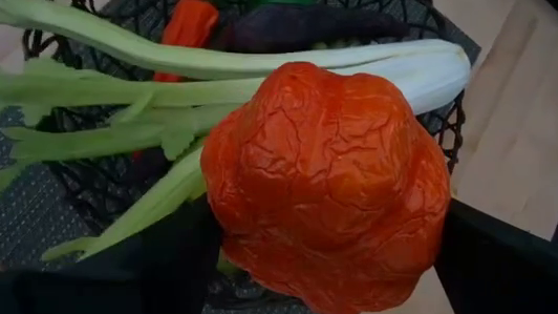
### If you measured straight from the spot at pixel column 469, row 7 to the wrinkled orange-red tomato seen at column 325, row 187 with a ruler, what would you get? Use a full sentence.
The spot at pixel column 469, row 7 and the wrinkled orange-red tomato seen at column 325, row 187 sit about 48.0 cm from each other.

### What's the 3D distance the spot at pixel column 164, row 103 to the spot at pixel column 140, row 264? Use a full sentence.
Measured point to point, the spot at pixel column 164, row 103 and the spot at pixel column 140, row 264 are 14.8 cm apart.

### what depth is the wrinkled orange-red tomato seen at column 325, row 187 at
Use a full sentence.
The wrinkled orange-red tomato seen at column 325, row 187 is at a depth of 7.4 cm.

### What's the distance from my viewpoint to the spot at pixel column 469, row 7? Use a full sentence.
The distance from the camera to the spot at pixel column 469, row 7 is 43.4 cm.

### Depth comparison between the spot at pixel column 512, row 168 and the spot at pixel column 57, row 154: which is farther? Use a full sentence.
Between the spot at pixel column 57, row 154 and the spot at pixel column 512, row 168, the one that lies farther from the camera is the spot at pixel column 512, row 168.

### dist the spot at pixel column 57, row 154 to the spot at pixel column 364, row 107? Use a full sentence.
The spot at pixel column 57, row 154 and the spot at pixel column 364, row 107 sit about 18.2 cm from each other.

